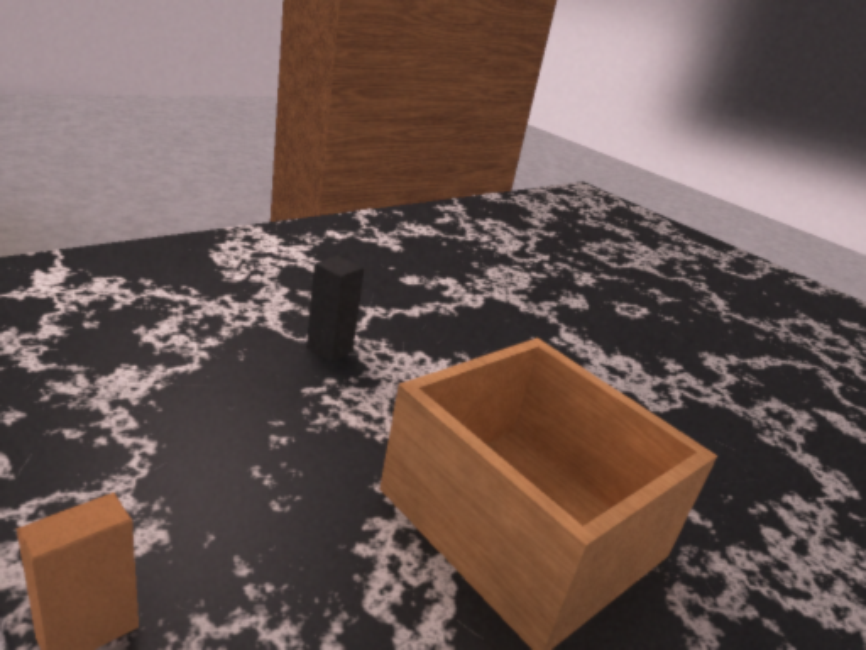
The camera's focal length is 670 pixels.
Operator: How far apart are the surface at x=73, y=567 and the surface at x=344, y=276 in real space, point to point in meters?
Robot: 0.258
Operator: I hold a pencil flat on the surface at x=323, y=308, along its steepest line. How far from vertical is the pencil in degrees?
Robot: 0
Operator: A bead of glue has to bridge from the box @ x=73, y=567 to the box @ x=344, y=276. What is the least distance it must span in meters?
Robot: 0.226
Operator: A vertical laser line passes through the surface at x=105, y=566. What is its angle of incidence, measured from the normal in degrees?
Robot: 90
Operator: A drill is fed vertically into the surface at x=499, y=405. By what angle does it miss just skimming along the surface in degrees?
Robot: 0
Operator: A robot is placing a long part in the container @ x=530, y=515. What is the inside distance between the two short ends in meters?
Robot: 0.113
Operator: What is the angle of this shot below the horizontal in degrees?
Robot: 29
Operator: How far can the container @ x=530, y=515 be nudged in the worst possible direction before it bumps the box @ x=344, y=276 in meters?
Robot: 0.124
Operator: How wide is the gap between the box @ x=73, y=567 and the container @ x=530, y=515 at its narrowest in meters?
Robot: 0.143
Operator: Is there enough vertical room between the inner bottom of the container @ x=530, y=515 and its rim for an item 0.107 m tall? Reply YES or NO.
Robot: NO
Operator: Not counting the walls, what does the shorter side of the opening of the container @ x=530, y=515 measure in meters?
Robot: 0.098
